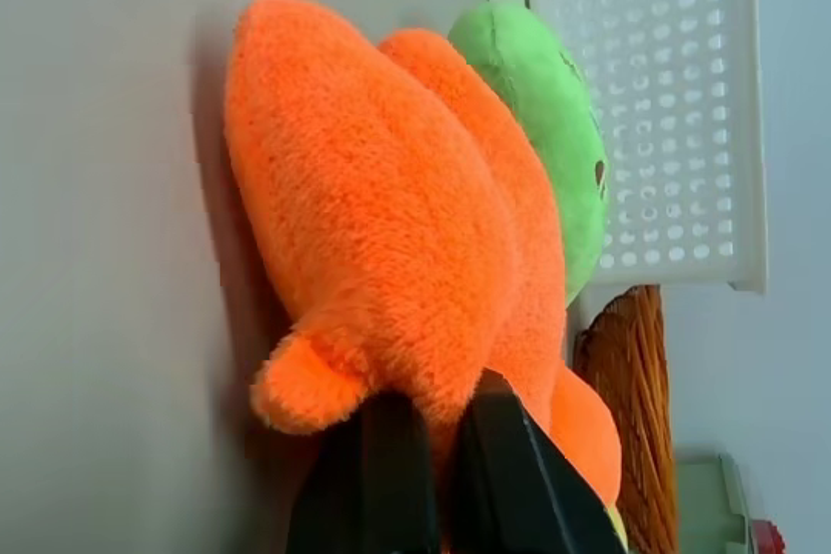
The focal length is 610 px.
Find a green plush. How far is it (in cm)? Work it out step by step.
Pixel: (499, 36)
Edge pixels: (490, 1), (601, 249)
Apparent size = √((601 − 490)² + (249 − 1)²) = 272 px
True size ≈ 7.7 cm
Depth = focal length × true size / apparent size = 610 × 7.7 / 272 = 17.3 cm
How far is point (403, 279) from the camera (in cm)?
7.7
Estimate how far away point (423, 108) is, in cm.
8.9
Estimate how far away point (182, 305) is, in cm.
8.3
